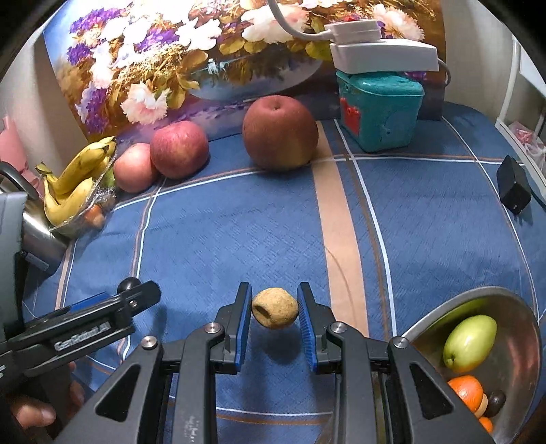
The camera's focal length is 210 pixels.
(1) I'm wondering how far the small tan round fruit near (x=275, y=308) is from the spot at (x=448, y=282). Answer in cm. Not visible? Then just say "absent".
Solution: 13.9 centimetres.
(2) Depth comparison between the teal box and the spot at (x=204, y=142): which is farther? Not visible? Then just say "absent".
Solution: The spot at (x=204, y=142).
